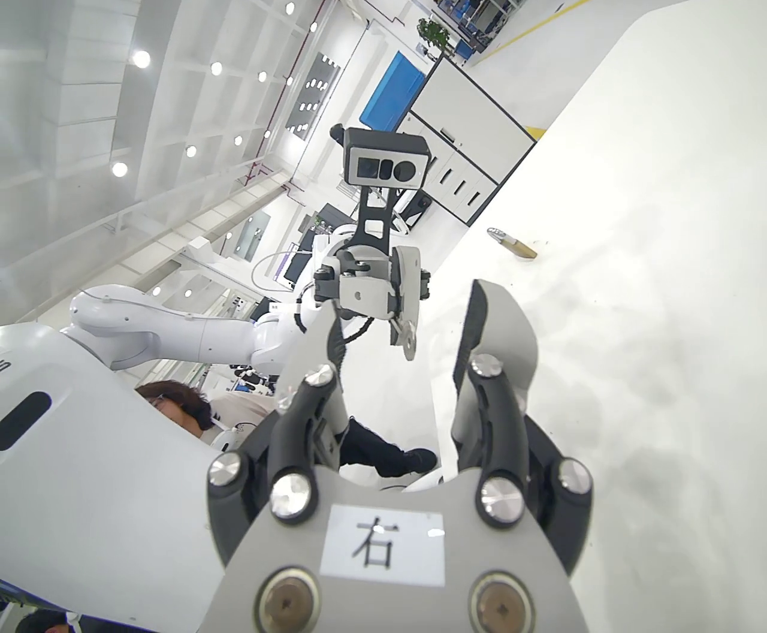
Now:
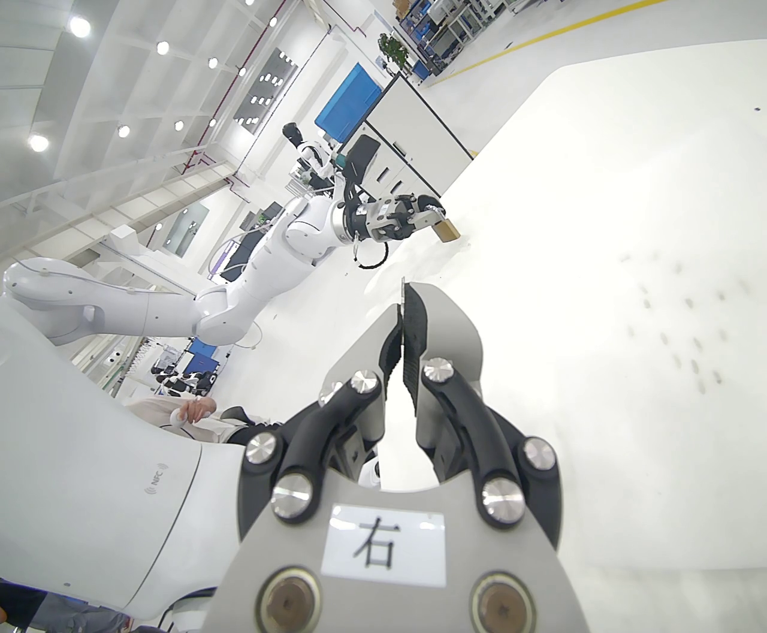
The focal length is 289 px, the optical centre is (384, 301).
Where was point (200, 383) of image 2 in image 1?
[269, 378]
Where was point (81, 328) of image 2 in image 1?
[146, 351]
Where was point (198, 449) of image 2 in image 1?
hidden
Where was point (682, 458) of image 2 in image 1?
out of view
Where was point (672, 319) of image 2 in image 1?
out of view
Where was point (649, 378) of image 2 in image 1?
out of view
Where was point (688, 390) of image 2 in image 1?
out of view
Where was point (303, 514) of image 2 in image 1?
on the gripper
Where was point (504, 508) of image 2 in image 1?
on the gripper
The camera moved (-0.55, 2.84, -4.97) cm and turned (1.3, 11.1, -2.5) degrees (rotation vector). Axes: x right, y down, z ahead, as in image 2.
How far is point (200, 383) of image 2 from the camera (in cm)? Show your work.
Same point in image 1: (269, 378)
Lens distortion: too large to triangulate
Depth: about 515.2 cm
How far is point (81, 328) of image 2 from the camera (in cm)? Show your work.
Same point in image 1: (146, 351)
Lens distortion: too large to triangulate
Depth: about 45.0 cm
